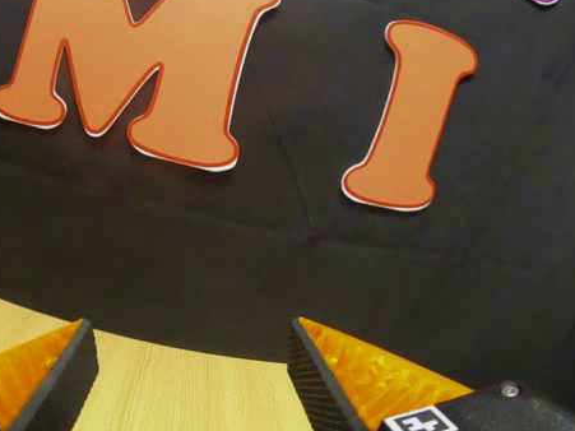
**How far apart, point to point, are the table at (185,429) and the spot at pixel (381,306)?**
about 0.350 m

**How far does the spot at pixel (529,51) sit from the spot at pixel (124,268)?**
about 0.716 m

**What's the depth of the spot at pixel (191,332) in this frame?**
about 0.605 m

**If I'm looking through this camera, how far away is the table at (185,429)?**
about 0.455 m

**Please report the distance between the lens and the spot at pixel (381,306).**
about 0.625 m

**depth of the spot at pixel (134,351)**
about 0.582 m

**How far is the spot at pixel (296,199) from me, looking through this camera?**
about 0.527 m

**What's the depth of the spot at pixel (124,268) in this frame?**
about 0.537 m

